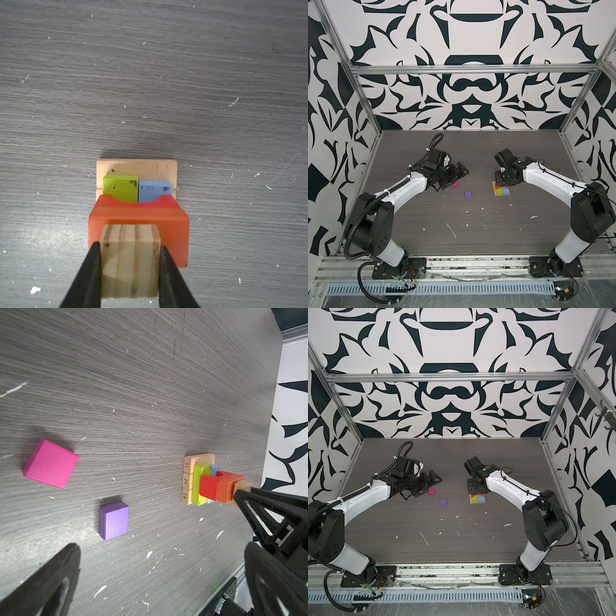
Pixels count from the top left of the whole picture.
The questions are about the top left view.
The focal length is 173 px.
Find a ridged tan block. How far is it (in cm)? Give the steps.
Pixel: (129, 266)
Opposite edges: (101, 261), (159, 261)
Apparent span = 159 - 101 = 58 px
Physical span ≈ 2.7 cm
Distance from the camera = focal length · physical span / apparent span = 173 · 2.7 / 58 = 8.1 cm
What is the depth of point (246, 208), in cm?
17.5
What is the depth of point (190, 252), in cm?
18.0
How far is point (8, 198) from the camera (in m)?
0.175
